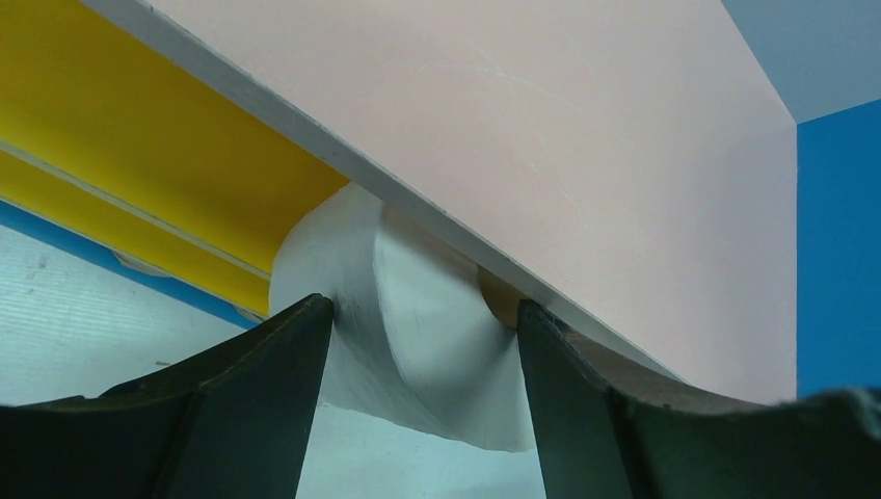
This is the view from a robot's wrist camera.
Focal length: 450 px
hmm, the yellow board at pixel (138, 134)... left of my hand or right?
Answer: left
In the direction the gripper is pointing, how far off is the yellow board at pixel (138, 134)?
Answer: approximately 2.7 inches
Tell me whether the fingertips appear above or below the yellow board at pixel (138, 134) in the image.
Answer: below
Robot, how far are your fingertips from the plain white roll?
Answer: approximately 1.1 inches
